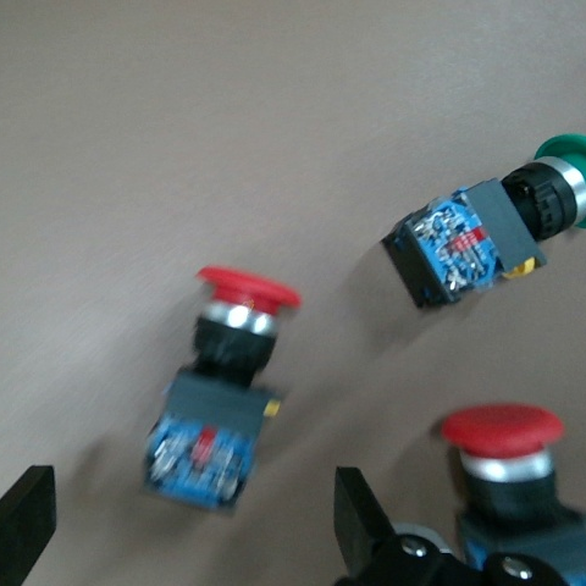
Query: Compute the x-y correction (end-effector frame, no approach) needed to point the gripper at the red button at <499, 430>. Give it in centimetres. Roughly is fine. Answer in a sentence.
Result: Move the gripper 11 centimeters right and 1 centimeter up.
